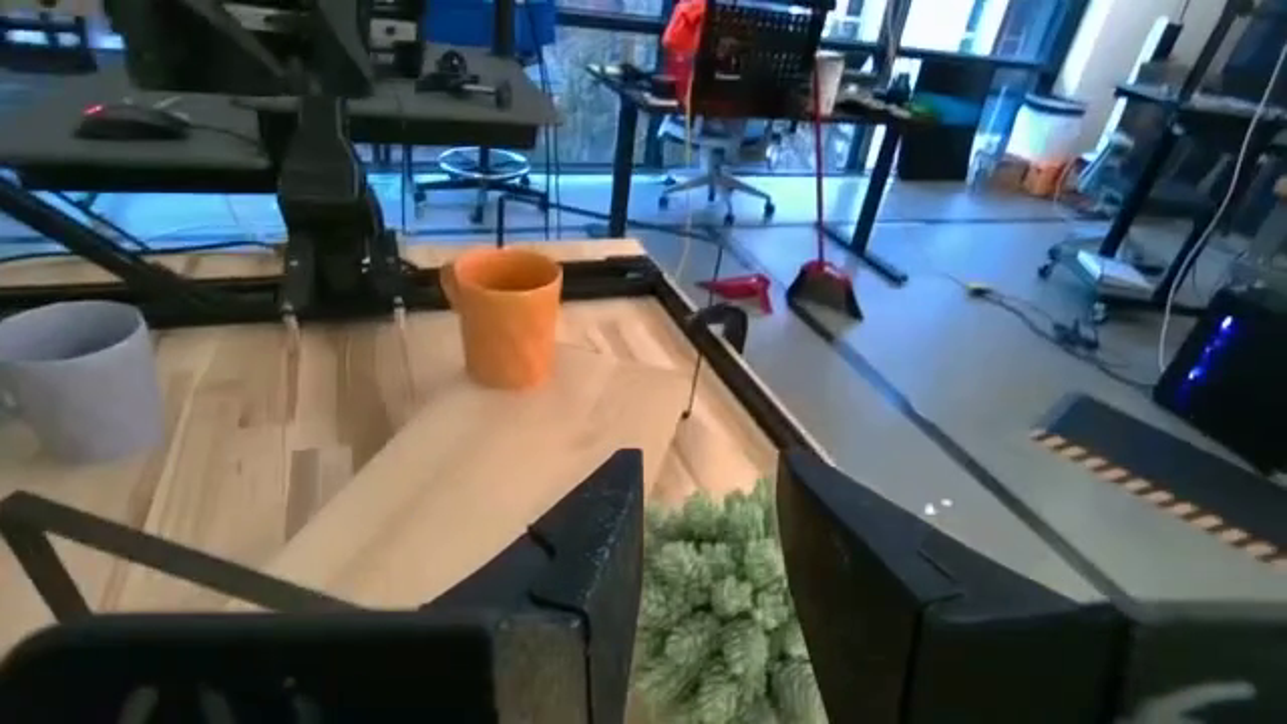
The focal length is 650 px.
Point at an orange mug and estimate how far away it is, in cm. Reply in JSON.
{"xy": [511, 328], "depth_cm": 52.1}
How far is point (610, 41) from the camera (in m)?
3.35
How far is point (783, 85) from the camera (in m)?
2.29
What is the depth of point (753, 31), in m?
2.12
